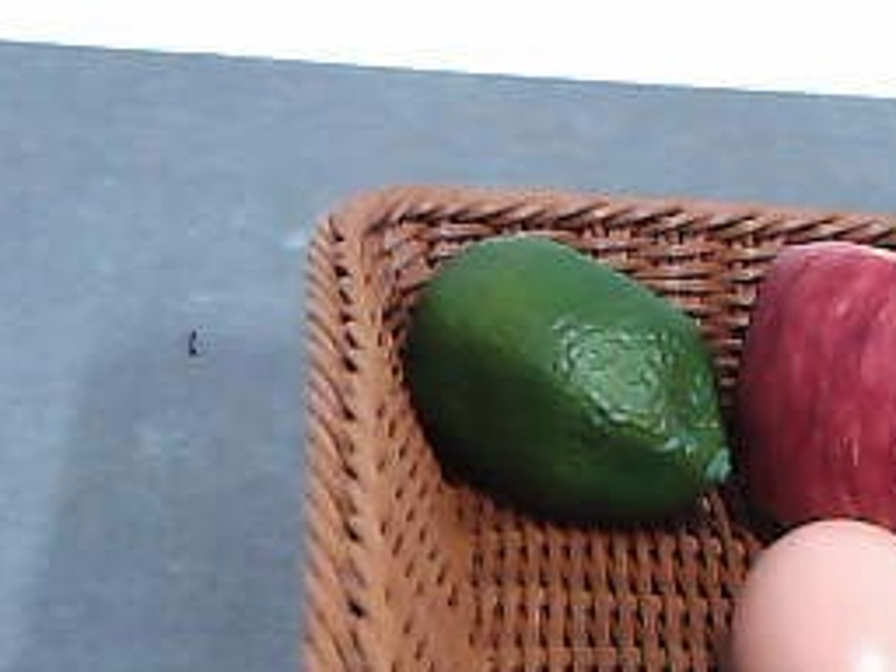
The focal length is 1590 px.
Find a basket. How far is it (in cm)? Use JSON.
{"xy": [484, 635], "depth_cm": 33.5}
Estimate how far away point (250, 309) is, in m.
0.483
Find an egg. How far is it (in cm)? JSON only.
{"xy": [848, 635], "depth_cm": 28.6}
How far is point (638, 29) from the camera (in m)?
0.701
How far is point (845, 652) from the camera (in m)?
0.284
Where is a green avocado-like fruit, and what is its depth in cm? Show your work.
Location: (561, 383)
Opposite edges: (417, 312), (727, 467)
Apparent span = √((727 - 417)² + (467 - 312)²) = 347 px
True span ≈ 8.0 cm
Distance = focal length × true span / apparent span = 1590 × 8.0 / 347 = 36.7 cm
